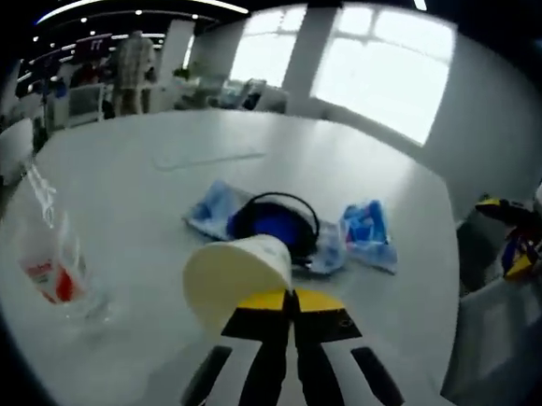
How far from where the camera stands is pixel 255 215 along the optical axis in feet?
0.884

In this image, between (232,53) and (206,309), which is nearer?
(206,309)

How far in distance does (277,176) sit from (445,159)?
2.168 metres

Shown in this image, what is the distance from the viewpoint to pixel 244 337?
0.216ft

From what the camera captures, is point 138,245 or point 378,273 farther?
point 378,273

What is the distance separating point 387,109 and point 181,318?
2579 millimetres

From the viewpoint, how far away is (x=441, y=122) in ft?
4.594

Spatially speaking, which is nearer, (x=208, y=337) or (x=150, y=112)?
(x=208, y=337)

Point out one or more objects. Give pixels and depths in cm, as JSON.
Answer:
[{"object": "paper cup", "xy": [235, 280], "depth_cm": 10.2}]

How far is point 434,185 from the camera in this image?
842mm

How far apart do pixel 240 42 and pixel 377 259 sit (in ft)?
16.279

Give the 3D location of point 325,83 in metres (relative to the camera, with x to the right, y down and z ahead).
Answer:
(0.746, -1.723, 2.393)

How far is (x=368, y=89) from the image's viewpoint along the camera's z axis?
6.467 feet

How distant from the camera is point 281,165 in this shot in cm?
48.8

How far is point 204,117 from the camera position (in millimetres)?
767

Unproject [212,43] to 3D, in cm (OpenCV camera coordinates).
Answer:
(-173.3, -438.7, 397.8)

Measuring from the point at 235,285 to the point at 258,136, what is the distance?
61.8cm

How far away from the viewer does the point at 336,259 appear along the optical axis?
0.229 metres
